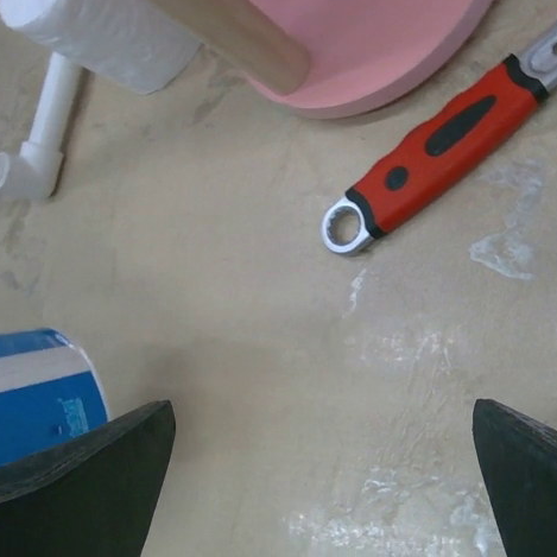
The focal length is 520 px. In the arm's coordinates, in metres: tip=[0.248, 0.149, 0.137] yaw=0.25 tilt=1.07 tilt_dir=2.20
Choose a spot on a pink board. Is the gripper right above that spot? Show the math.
Pink board: pixel (379, 33)
Spot straight below the gripper: (467, 399)
Error right in the image: about -0.021 m
Error up in the image: about 0.187 m
Image right, in the arm's axes = (cos(yaw), sin(yaw)) = (cos(0.25), sin(0.25)) = (0.969, 0.247)
Image up, in the arm's axes = (-sin(yaw), cos(yaw)) = (-0.247, 0.969)
Move = error right * image right + error up * image up = -0.021 * (0.969, 0.247) + 0.187 * (-0.247, 0.969) = (-0.067, 0.176) m
New position = tip + move = (0.248, 0.149) + (-0.067, 0.176) = (0.181, 0.325) m
Length of the move = sqrt((-0.067)^2 + 0.176^2) = 0.188 m
Lined up (within 0.02 m)? 0.188 >= 0.02, so no
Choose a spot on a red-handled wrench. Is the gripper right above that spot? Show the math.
Red-handled wrench: pixel (449, 144)
Spot straight below the gripper: (467, 399)
Error right in the image: about 0.006 m (measured parallel to the ground, though from here the point appears left of the landing spot)
Error up in the image: about 0.122 m
Image right, in the arm's axes = (cos(yaw), sin(yaw)) = (cos(0.25), sin(0.25)) = (0.969, 0.247)
Image up, in the arm's axes = (-sin(yaw), cos(yaw)) = (-0.247, 0.969)
Move = error right * image right + error up * image up = 0.006 * (0.969, 0.247) + 0.122 * (-0.247, 0.969) = (-0.024, 0.120) m
New position = tip + move = (0.248, 0.149) + (-0.024, 0.120) = (0.224, 0.269) m
Length of the move = sqrt((-0.024)^2 + 0.120^2) = 0.122 m
Lined up (within 0.02 m)? 0.122 >= 0.02, so no
